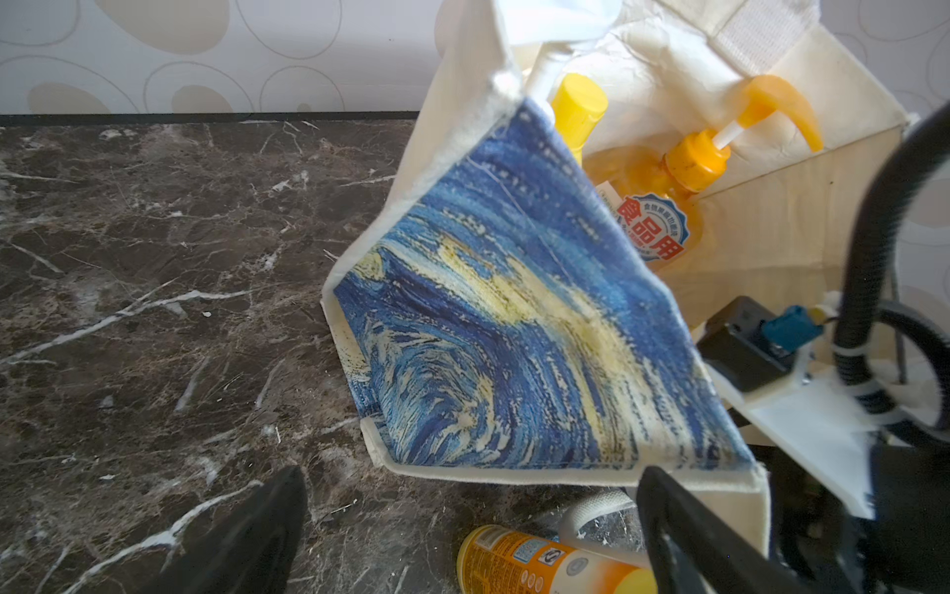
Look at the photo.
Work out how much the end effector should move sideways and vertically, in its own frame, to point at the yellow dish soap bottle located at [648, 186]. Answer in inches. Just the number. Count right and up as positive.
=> [5.1, 1.8]
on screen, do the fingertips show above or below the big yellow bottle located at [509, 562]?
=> Above.
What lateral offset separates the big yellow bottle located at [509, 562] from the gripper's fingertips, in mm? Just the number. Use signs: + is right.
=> 23
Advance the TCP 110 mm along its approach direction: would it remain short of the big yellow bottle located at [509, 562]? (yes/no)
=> No.
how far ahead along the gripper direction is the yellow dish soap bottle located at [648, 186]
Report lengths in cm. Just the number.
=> 18.9
